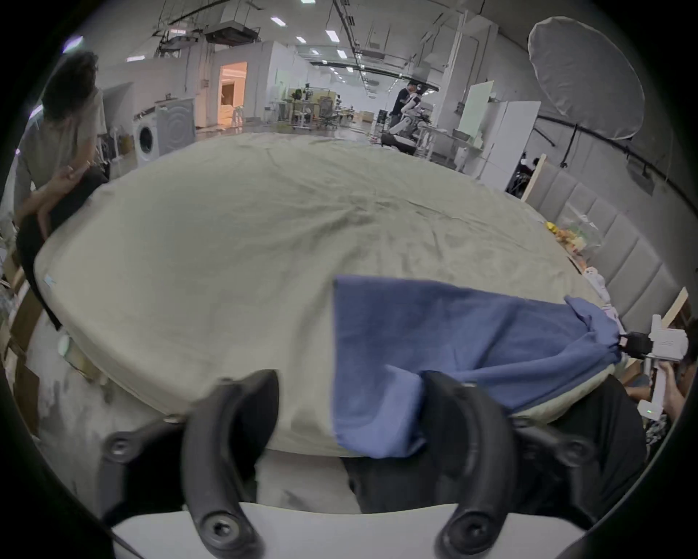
From where this photo was taken, how far away is the point at (504, 154) (millimetres)? Leave out the unit.
=> 2083
Estimate how far from the lens the point at (201, 149) is. Give it in millimetres. Leave out the unit.
=> 541
How far from the camera would you say the point at (473, 276) is (millimetres)? Leave out the unit.
=> 250
How distant is the point at (227, 152) from the point at (504, 154) (millimetres)? Leave out the unit.
=> 3411
Please report the distance between the lens and the point at (231, 395). Give it in millimetres. Leave out the unit.
=> 64
Judging from the image, how far is the point at (473, 276) from the point at (231, 395) (millimetres)? Leave out the unit.
=> 289
